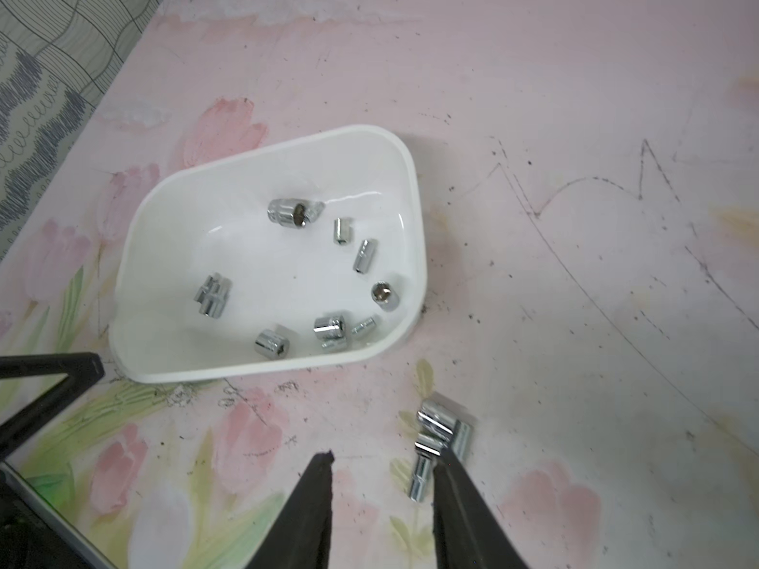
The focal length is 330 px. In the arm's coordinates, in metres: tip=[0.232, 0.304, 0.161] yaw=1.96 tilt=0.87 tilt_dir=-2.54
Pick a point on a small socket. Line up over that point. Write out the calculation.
Small socket: pixel (369, 246)
Where the gripper would land: (429, 443)
Gap right in the image ≈ -0.045 m
Gap up in the image ≈ 0.145 m
Image right, in the arm's axes = (cos(yaw), sin(yaw)) = (cos(1.96), sin(1.96)) = (-0.379, 0.925)
Image up, in the arm's axes = (-sin(yaw), cos(yaw)) = (-0.925, -0.379)
Move = gap right × image right + gap up × image up = -0.045 × (-0.379, 0.925) + 0.145 × (-0.925, -0.379) = (-0.117, -0.097) m
Target = tip + move = (0.232, 0.304) + (-0.117, -0.097) = (0.115, 0.207) m
Length of the move = √((-0.117)² + (-0.097)²) = 0.152 m
Lined up before moving (within 0.02 m)? 0.152 ≥ 0.02, so no
